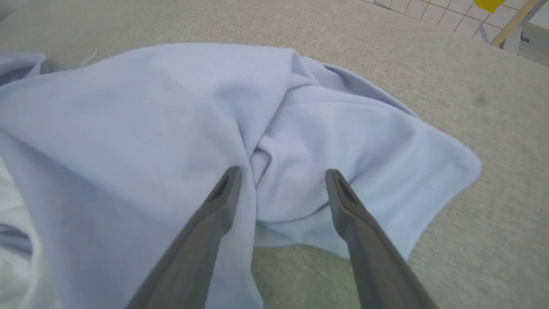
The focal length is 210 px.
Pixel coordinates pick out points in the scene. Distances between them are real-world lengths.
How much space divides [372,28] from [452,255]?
0.207m

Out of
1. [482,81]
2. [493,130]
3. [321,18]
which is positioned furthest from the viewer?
[321,18]

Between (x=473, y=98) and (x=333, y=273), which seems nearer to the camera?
(x=333, y=273)

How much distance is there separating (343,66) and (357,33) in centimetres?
5.2

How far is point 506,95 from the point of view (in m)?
0.158

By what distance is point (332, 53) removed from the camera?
196mm

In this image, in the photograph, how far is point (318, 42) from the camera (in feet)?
0.675

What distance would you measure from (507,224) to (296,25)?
237 millimetres

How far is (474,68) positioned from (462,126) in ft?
0.227

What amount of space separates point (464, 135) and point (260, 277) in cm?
16.8

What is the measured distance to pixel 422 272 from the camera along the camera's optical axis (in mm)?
114

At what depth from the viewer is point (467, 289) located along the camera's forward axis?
10.8 cm

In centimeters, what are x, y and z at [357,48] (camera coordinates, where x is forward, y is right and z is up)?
(19.6, 7.9, 9.7)

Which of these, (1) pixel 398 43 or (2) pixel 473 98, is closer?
(2) pixel 473 98

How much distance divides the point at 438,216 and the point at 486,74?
0.137 meters

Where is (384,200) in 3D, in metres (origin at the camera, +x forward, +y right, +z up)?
(0.117, 0.062, -0.027)

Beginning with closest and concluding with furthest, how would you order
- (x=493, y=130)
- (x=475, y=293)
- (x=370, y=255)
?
(x=370, y=255)
(x=475, y=293)
(x=493, y=130)

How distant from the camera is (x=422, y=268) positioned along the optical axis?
0.114 meters

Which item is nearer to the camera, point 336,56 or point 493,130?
point 493,130

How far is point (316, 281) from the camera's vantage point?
0.118 meters

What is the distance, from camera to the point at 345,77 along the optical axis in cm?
16.5

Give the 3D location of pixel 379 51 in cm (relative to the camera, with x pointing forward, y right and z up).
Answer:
(19.2, 9.8, 9.3)

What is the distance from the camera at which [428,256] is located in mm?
117
